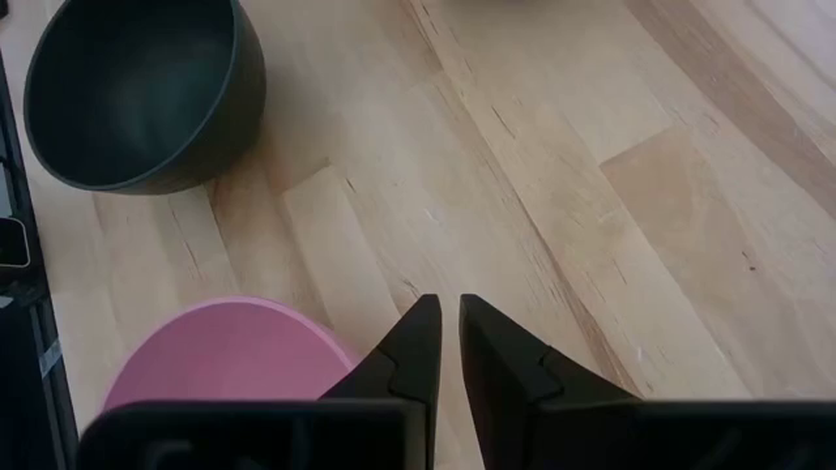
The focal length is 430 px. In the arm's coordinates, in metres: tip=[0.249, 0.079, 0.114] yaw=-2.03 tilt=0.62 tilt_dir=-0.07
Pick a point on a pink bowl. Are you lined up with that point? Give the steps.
Pink bowl: at (239, 350)
Spot straight below the gripper: (495, 318)
Error right in the image ≈ -0.133 m
Error up in the image ≈ -0.017 m
Image right, in the arm's axes = (cos(yaw), sin(yaw)) = (cos(-2.03), sin(-2.03)) = (-0.443, -0.896)
Image up, in the arm's axes = (-sin(yaw), cos(yaw)) = (0.896, -0.443)
Move = error right · image right + error up · image up = -0.133 · (-0.443, -0.896) + (-0.017) · (0.896, -0.443) = (0.044, 0.127) m
New position = tip + move = (0.249, 0.079) + (0.044, 0.127) = (0.293, 0.206) m
Distance to move = √(0.044² + 0.127²) = 0.134 m
Lined up (within 0.02 m)? 0.134 ≥ 0.02, so no
